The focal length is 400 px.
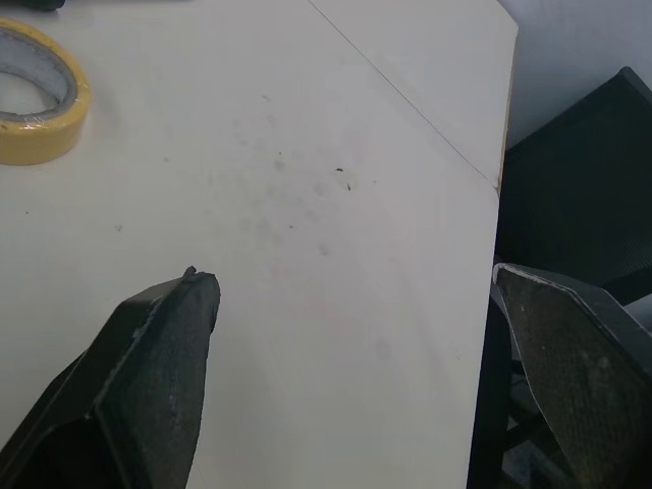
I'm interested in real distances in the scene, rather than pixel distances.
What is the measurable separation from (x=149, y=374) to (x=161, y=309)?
0.040 ft

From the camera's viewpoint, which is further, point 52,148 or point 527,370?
point 52,148

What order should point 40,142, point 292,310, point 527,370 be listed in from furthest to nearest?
point 292,310
point 40,142
point 527,370

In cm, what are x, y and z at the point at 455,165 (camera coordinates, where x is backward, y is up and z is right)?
(-34.8, 6.9, 11.3)

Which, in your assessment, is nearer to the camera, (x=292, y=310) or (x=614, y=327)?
(x=614, y=327)

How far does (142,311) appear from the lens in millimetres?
69

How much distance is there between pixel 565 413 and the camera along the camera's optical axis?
7.2 centimetres

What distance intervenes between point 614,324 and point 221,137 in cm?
19.0

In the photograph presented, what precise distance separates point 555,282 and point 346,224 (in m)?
0.17

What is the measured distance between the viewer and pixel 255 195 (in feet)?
0.68

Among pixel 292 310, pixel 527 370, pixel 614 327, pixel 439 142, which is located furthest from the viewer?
pixel 439 142

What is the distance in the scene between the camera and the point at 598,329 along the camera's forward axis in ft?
0.21

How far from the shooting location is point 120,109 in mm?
179

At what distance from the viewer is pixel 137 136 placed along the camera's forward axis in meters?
0.18

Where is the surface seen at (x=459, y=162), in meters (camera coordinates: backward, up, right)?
(-0.356, 0.073, 0.119)

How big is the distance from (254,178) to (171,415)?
15.8 cm

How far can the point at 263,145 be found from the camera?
225mm

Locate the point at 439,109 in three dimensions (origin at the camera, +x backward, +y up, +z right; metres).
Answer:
(-0.369, 0.125, 0.105)

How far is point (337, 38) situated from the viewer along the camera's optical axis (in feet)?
1.05

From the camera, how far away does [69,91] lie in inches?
6.20

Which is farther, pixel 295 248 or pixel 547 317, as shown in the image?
pixel 295 248

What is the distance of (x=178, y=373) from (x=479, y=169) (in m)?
0.35

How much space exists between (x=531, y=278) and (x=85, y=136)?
0.17 m
